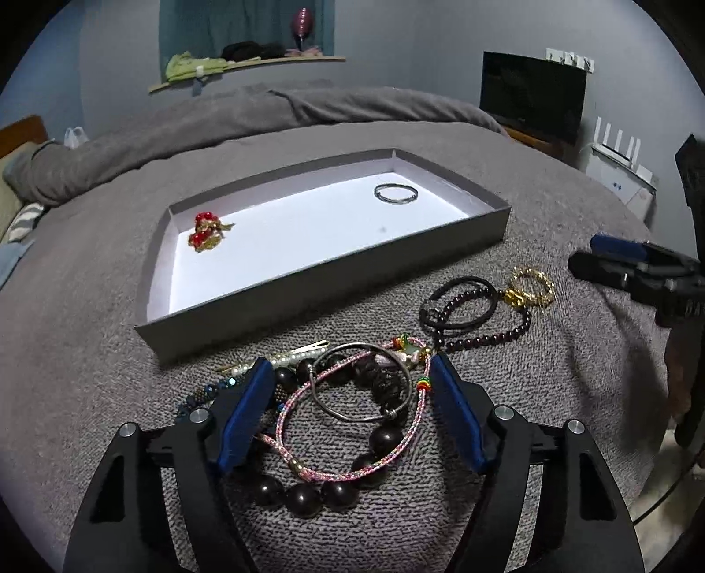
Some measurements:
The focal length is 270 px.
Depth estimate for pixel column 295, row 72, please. About 164.8 centimeters.
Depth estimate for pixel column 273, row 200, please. About 29.1 centimeters.
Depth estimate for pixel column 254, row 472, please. About 9.3 centimeters.
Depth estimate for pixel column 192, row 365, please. About 13.7 centimeters.
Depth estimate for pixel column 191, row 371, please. About 13.4 centimeters.
